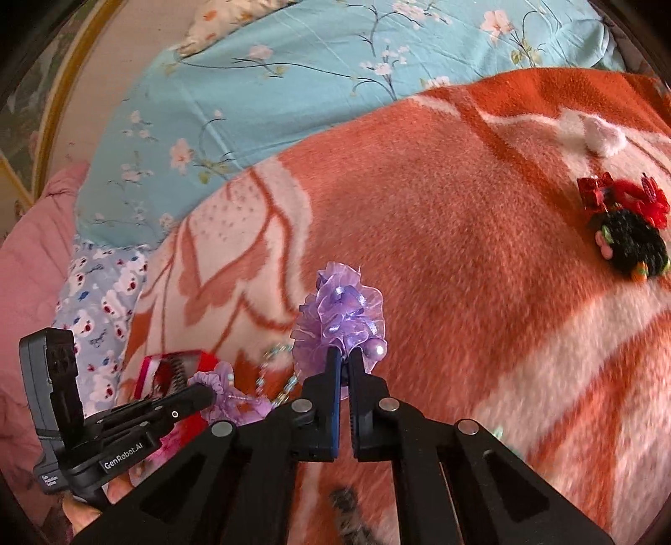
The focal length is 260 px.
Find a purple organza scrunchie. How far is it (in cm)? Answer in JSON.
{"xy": [343, 315], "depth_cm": 13.3}
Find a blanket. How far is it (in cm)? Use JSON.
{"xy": [448, 192], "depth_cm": 21.6}
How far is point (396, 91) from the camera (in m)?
0.291
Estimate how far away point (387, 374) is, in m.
0.176
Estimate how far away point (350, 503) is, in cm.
12.9
